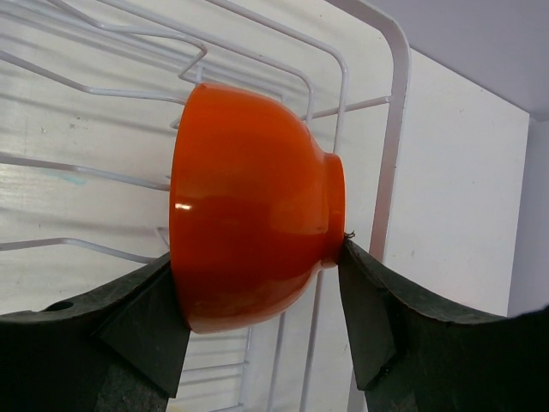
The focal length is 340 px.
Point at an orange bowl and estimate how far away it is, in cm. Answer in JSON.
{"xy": [258, 193], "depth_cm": 10.7}
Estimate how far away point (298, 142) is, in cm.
12.1
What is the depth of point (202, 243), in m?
0.103
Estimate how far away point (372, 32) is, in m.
0.304
